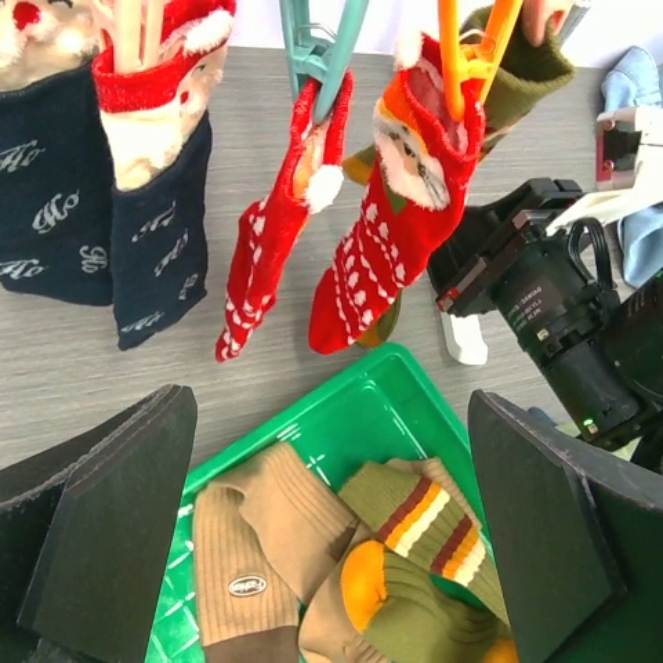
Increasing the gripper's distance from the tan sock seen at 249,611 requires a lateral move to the right.
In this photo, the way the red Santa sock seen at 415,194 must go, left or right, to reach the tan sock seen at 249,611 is left.
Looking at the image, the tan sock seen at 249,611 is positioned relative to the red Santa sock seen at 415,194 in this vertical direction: down.
